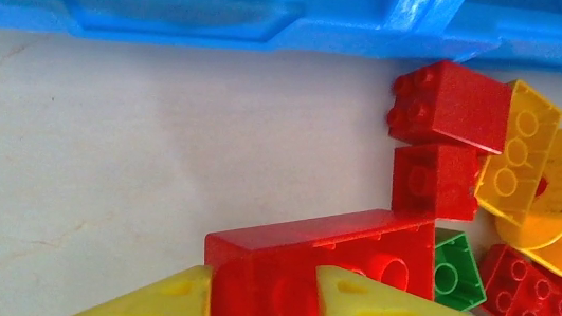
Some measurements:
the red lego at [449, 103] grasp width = 34 millimetres
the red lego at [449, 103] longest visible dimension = 48 millimetres
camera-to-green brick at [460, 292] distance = 182 millimetres
